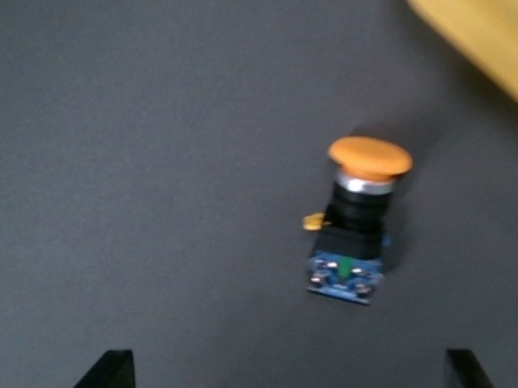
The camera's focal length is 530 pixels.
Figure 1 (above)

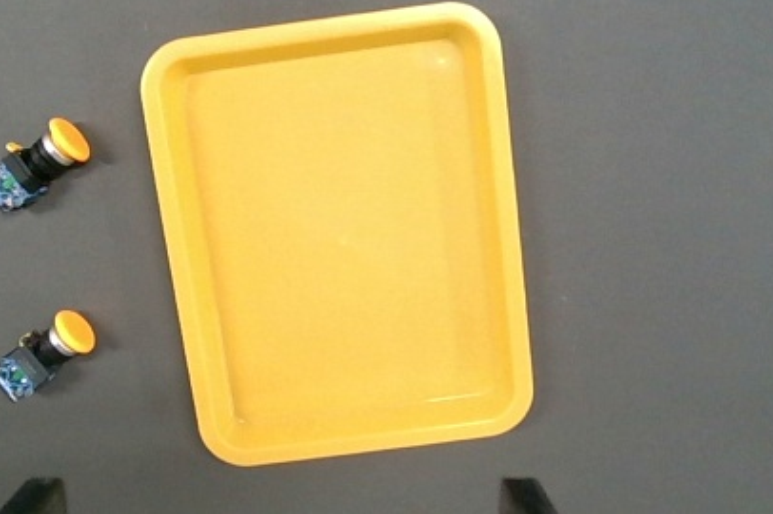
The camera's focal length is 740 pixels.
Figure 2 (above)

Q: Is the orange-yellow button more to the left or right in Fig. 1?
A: right
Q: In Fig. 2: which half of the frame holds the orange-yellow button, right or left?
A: left
